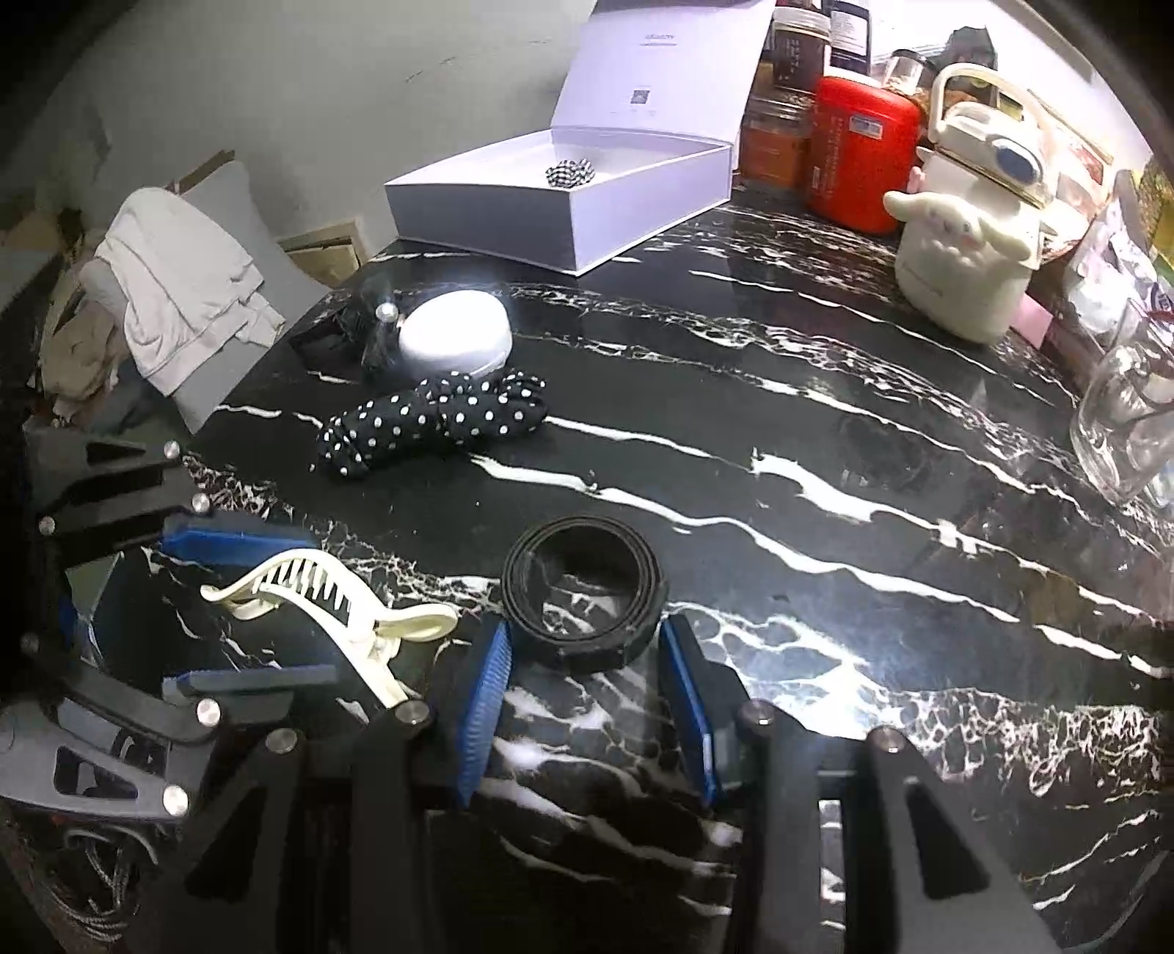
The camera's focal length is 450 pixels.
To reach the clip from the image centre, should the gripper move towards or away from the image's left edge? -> towards
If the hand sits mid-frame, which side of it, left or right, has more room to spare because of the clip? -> right
